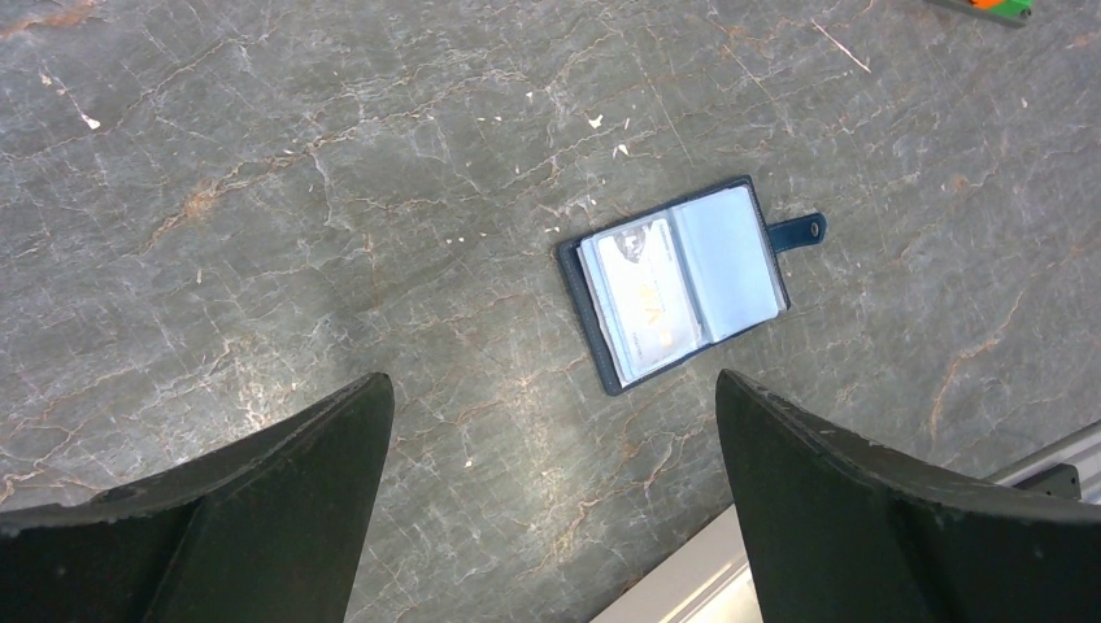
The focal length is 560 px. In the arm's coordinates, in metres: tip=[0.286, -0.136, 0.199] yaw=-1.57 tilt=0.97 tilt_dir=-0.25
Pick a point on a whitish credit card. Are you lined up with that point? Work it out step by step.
Whitish credit card: at (636, 252)
Going straight down, the gripper lands at: (442, 358)
Offset right in the picture ≈ 0.120 m
Offset up in the picture ≈ 0.066 m
Picture right, in the arm's axes = (cos(yaw), sin(yaw)) = (cos(-1.57), sin(-1.57)) = (0.001, -1.000)
Picture up, in the arm's axes = (-sin(yaw), cos(yaw)) = (1.000, 0.001)
Move = offset right × picture right + offset up × picture up = 0.120 × (0.001, -1.000) + 0.066 × (1.000, 0.001) = (0.066, -0.120) m
Target = tip + move = (0.286, -0.136) + (0.066, -0.120) = (0.352, -0.256) m
Length of the move = √(0.066² + (-0.120)²) = 0.137 m
Lined up (within 0.02 m)? 0.137 ≥ 0.02, so no
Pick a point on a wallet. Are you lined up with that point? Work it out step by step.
Wallet: at (674, 279)
Going straight down, the gripper lands at: (442, 358)
Offset right in the picture ≈ 0.149 m
Offset up in the picture ≈ 0.049 m
Picture right, in the arm's axes = (cos(yaw), sin(yaw)) = (cos(-1.57), sin(-1.57)) = (0.001, -1.000)
Picture up, in the arm's axes = (-sin(yaw), cos(yaw)) = (1.000, 0.001)
Move = offset right × picture right + offset up × picture up = 0.149 × (0.001, -1.000) + 0.049 × (1.000, 0.001) = (0.049, -0.149) m
Target = tip + move = (0.286, -0.136) + (0.049, -0.149) = (0.335, -0.285) m
Length of the move = √(0.049² + (-0.149)²) = 0.157 m
Lined up (within 0.02 m)? 0.157 ≥ 0.02, so no
